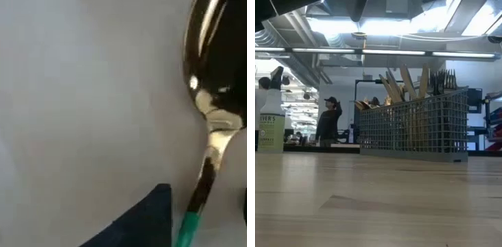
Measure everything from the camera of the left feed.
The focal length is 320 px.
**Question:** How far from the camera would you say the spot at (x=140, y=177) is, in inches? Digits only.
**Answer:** 4.2

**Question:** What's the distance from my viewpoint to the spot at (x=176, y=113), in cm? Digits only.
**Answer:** 10.3

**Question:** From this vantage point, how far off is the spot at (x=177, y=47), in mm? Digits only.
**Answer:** 102

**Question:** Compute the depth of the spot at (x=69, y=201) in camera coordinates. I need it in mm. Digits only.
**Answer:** 111

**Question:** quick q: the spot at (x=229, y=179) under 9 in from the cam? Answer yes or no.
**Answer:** Yes.

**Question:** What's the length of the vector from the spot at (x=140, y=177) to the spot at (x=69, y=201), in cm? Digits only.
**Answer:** 2.6

